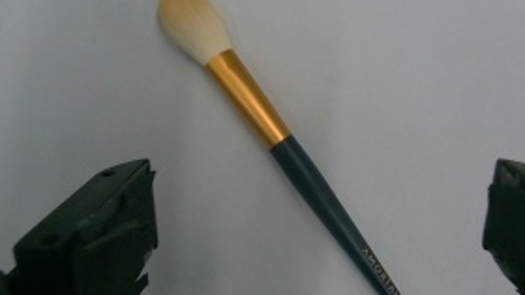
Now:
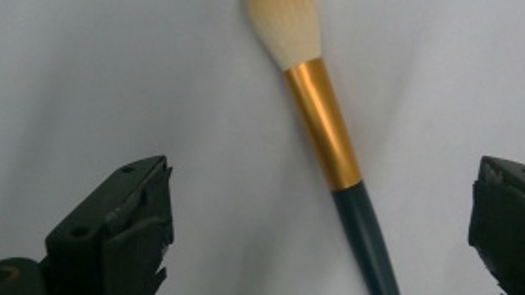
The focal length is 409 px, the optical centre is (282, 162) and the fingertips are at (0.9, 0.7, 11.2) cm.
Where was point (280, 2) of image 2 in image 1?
[186, 14]
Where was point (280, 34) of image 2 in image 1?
[193, 37]
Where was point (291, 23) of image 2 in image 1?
[199, 26]
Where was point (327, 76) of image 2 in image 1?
[241, 62]
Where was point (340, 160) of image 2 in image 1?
[267, 123]
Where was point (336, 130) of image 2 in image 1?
[260, 103]
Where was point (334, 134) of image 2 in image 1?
[259, 106]
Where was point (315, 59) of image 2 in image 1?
[227, 50]
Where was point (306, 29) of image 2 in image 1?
[212, 28]
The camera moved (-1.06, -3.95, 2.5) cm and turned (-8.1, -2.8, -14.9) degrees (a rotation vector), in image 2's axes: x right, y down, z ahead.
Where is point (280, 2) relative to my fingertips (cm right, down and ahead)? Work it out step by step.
Match in image 1: (186, 14)
Lens distortion: small
Without the rotation = (186, 14) rotated by (8.1, 2.8, 14.9) degrees = (252, -72)
Shift in y = -72 - 2 = -74 px
Pixels from centre = -72 - 162 = -234 px
Depth = (focal length * move down - pixels from centre * move ahead) / shift = (409 * (-3.95) - (-234) * 2.5) / (-74) = (-1615.55 - (-585)) / (-74) = -1030.55 / (-74) = 13.9 cm
Right of the camera = (x - centre x) * depth / focal length = (280 - 282) * 13.9 / 409 = -0.1 cm
Down from the camera = (y - centre y) * depth / focal length = (2 - 162) * 13.9 / 409 = -5.4 cm
From the fingertips = (right, down, depth) - fingertips = (-0.1, -5.4, 13.9) - (0.9, 0.7, 11.2) = (-1.0, -6.1, 2.7) cm
If I closed now, would that point be between the fingertips? no
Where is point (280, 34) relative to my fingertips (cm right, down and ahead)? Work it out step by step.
Match in image 1: (193, 37)
Lens distortion: small
Without the rotation = (193, 37) rotated by (8.1, 2.8, 14.9) degrees = (253, -45)
Shift in y = -45 - 34 = -79 px
Pixels from centre = -45 - 162 = -207 px
Depth = (focal length * move down - pixels from centre * move ahead) / shift = (409 * (-3.95) - (-207) * 2.5) / (-79) = (-1615.55 - (-517.5)) / (-79) = -1098.05 / (-79) = 13.9 cm
Right of the camera = (x - centre x) * depth / focal length = (280 - 282) * 13.9 / 409 = -0.1 cm
Down from the camera = (y - centre y) * depth / focal length = (34 - 162) * 13.9 / 409 = -4.4 cm
From the fingertips = (right, down, depth) - fingertips = (-0.1, -4.4, 13.9) - (0.9, 0.7, 11.2) = (-1.0, -5.1, 2.7) cm
If I closed now, would that point be between the fingertips? no
